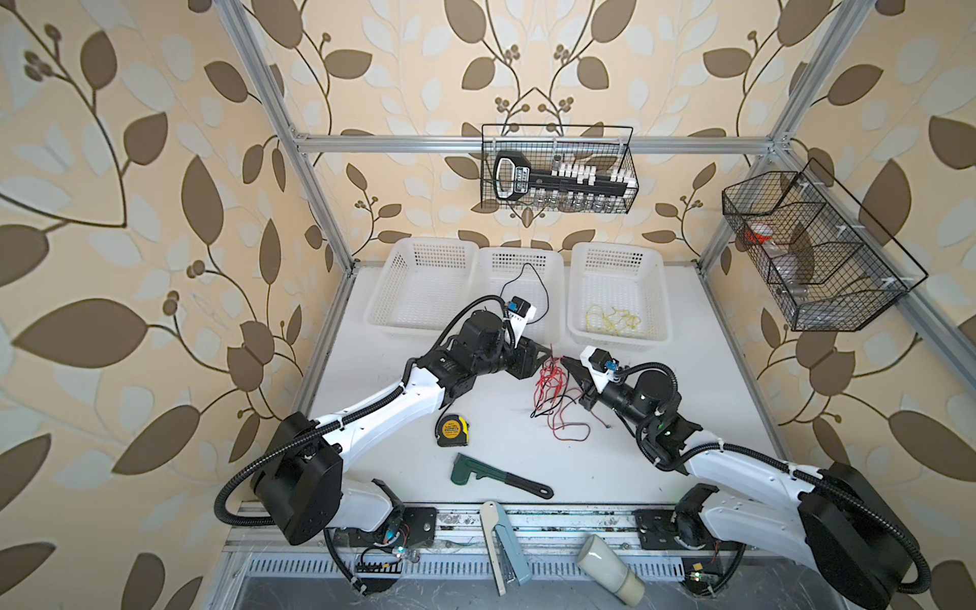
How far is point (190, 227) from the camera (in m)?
0.657
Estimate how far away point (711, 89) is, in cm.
84.2
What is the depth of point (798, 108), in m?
0.843
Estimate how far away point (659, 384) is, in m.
0.621
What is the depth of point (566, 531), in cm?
76.3
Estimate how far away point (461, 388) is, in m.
0.601
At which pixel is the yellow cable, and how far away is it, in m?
(619, 322), 1.058 m
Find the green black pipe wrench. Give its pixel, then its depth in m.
(464, 465), 0.819 m
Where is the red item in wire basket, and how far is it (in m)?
(761, 238), 0.824 m
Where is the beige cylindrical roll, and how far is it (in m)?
(593, 558), 0.672 m
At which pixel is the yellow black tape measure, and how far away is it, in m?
(454, 430), 0.852 m
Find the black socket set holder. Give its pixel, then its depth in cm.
(514, 176), 85.3 cm
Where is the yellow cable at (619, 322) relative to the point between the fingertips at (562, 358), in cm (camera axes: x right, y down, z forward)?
20.8, -5.9, 28.6
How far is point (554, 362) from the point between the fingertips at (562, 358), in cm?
1.8
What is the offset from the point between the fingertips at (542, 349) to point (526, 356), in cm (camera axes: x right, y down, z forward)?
-3.9, -0.1, -10.4
